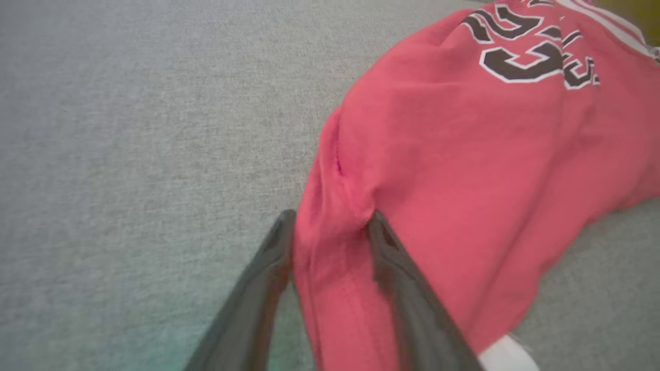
Prompt: Compared with point 318,329, is point 181,127 closer to the camera? Return a boolean.
Response: False

Prompt: closer to camera: the garment near 463,180 or point 145,333?
Response: Point 145,333.

Prompt: From the camera's point of view, is point 514,207 more than 3 inches away? Return a boolean.
Response: True

Prompt: How far does the camera sit from point 139,269?
Response: Approx. 3.4 inches.

Prompt: Estimate the distance between the camera and point 507,74.
Response: Approx. 5.5 inches.

Prompt: The garment near 463,180 to point 139,269, how far?
Response: Approx. 5.1 inches.

